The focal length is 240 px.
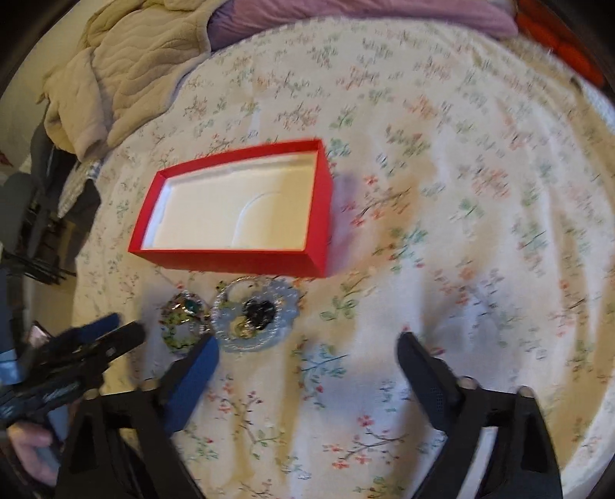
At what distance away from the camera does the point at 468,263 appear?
0.15m

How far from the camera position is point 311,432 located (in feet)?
0.48

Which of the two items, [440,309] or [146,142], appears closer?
[440,309]

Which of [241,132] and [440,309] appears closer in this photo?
[440,309]

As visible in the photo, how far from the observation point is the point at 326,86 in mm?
244

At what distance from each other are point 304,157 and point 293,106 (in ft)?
0.46

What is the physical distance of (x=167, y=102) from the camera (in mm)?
311

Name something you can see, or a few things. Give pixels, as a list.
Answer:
- beige quilted blanket [130, 65]
- purple pillow [365, 11]

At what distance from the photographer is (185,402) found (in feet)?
0.23

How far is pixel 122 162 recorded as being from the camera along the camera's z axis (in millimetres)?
380

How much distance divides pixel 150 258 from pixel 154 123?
13.59 inches

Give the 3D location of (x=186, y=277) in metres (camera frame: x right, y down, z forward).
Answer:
(-0.124, 0.008, 0.219)

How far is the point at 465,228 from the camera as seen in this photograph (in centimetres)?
15.8

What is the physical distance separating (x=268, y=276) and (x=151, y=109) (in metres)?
0.45

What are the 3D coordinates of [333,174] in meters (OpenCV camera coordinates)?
(0.023, -0.090, 0.210)

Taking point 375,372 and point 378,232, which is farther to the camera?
point 378,232

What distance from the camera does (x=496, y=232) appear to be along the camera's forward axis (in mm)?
149

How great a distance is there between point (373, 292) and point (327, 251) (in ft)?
0.16
